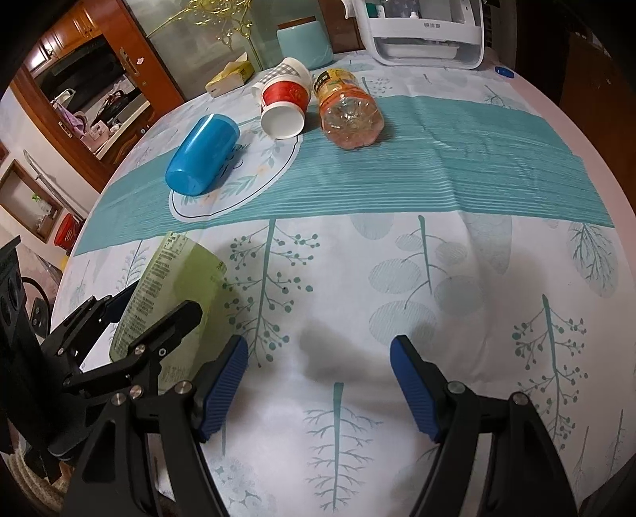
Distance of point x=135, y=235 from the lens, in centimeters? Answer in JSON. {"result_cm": 27.9}
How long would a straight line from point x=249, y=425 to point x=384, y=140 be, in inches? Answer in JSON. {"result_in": 11.5}
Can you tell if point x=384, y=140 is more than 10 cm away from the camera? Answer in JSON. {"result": true}
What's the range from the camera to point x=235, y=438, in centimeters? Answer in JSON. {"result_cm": 13.9}
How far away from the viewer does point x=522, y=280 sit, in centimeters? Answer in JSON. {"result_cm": 13.6}
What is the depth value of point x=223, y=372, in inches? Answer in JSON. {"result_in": 3.5}
